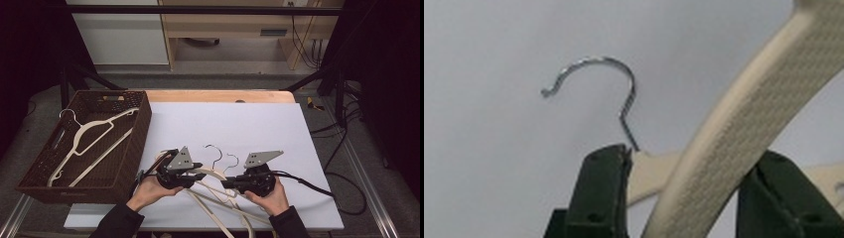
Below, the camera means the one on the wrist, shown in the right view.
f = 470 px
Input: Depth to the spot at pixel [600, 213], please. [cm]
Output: ~8 cm
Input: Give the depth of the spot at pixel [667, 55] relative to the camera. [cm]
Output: ~28 cm
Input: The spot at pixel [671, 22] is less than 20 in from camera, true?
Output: Yes
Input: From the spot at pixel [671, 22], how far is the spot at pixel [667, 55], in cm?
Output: ~3 cm
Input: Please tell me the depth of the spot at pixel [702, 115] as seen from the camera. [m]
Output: ~0.25 m
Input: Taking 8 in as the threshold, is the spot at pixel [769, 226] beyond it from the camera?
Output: No
